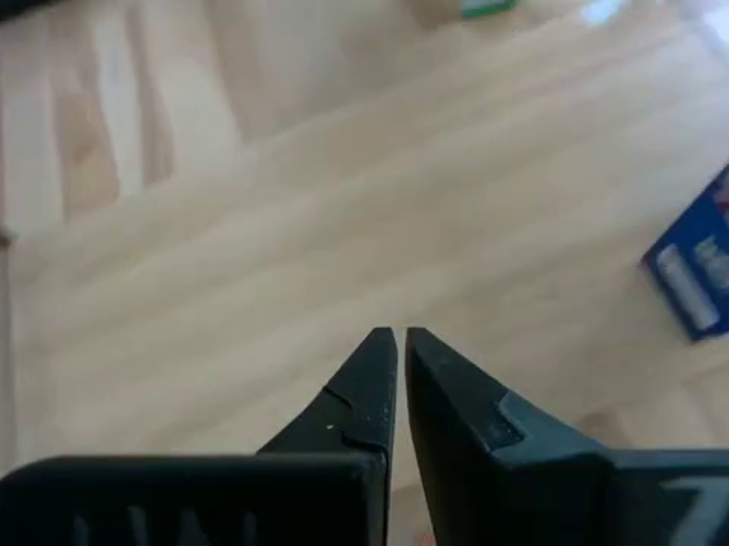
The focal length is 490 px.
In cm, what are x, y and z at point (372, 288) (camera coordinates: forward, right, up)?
(23.8, 0.4, -0.7)

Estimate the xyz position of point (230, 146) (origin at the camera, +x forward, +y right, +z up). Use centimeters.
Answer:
(34.0, -9.1, 8.6)

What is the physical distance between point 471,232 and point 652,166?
0.09 meters

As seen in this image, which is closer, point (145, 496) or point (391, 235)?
point (145, 496)

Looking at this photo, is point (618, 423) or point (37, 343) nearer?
point (618, 423)

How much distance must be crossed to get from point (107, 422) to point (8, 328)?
135mm

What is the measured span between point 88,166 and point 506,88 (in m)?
0.29

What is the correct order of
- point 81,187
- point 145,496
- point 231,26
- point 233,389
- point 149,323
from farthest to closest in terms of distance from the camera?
point 231,26 > point 81,187 > point 149,323 > point 233,389 > point 145,496

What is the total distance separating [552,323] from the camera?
0.22 metres

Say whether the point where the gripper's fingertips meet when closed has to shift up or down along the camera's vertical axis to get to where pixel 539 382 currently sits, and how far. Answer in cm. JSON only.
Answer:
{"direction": "down", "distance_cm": 2.8}

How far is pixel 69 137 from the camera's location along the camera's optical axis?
0.37 m

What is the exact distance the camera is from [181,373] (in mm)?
239

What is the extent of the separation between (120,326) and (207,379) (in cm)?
5.8

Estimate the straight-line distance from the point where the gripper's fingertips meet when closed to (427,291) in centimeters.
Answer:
12.5

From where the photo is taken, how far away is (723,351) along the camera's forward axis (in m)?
0.20

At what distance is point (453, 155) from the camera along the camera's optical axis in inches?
10.13

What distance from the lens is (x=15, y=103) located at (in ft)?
1.29

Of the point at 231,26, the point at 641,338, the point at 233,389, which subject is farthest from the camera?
the point at 231,26

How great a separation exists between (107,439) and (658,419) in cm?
25.9

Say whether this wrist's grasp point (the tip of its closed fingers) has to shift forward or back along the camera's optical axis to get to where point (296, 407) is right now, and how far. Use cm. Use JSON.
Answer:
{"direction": "forward", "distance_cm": 11.4}

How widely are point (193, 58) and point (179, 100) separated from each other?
40 millimetres

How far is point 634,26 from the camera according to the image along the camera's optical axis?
267mm

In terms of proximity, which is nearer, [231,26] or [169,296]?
[169,296]

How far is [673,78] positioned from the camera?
0.823ft

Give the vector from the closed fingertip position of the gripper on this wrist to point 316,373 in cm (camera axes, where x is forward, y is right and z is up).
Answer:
(11.8, -3.1, -2.7)

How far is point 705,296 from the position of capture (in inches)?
7.06

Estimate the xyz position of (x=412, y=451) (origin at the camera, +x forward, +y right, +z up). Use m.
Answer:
(0.208, 0.020, -0.074)
